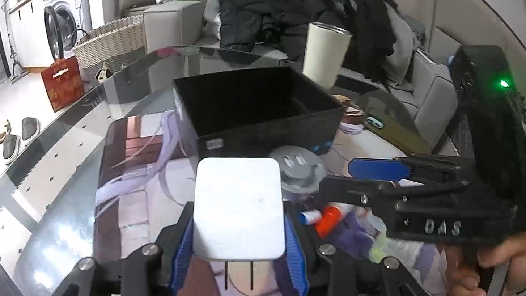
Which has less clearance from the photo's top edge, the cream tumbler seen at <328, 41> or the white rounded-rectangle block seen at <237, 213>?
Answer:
the cream tumbler
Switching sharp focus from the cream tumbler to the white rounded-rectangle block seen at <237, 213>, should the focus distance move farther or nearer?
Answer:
nearer
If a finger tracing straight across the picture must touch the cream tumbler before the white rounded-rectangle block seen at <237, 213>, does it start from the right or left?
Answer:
right
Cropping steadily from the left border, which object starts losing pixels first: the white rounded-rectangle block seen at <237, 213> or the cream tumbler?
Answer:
the white rounded-rectangle block
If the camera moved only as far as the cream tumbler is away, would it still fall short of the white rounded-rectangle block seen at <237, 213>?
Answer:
no
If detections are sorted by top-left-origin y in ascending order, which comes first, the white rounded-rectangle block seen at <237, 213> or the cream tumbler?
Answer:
the cream tumbler
